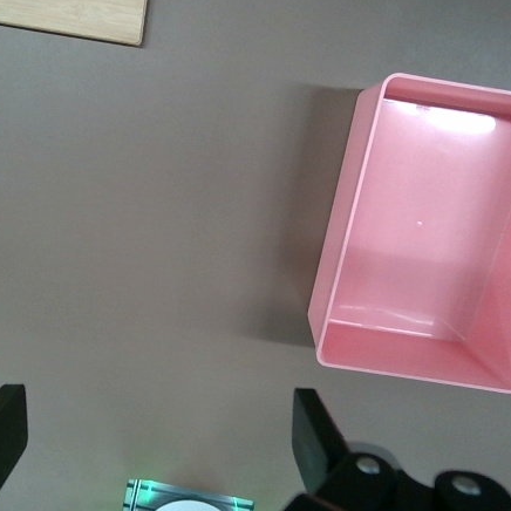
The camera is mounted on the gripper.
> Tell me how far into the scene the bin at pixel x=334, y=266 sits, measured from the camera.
around 50cm
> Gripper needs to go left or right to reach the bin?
right
